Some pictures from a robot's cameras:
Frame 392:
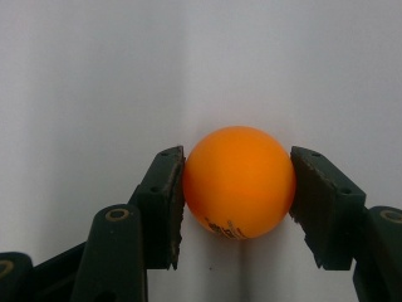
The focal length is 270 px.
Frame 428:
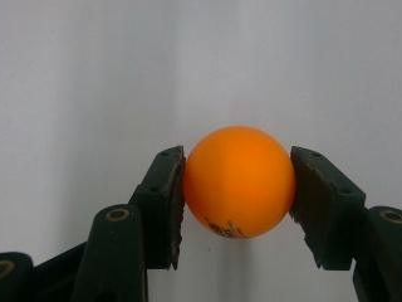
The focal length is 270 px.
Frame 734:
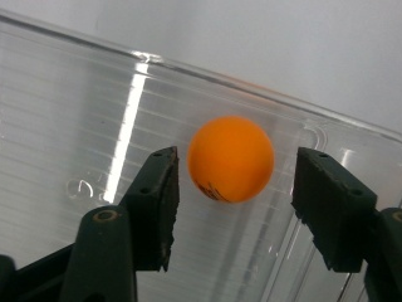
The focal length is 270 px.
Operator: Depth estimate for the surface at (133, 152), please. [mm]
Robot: 165 millimetres
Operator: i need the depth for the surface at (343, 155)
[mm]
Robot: 149 millimetres
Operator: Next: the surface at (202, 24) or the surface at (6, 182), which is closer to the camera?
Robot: the surface at (202, 24)
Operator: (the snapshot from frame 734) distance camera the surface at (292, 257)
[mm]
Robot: 164 millimetres
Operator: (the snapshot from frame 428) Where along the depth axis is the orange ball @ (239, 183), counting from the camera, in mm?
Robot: 75 millimetres
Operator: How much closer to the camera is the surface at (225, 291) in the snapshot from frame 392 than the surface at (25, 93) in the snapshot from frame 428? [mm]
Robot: 64 millimetres
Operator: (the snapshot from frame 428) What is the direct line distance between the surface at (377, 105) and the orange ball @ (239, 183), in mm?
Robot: 128 millimetres
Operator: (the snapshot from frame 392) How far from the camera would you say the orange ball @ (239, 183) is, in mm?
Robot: 74 millimetres
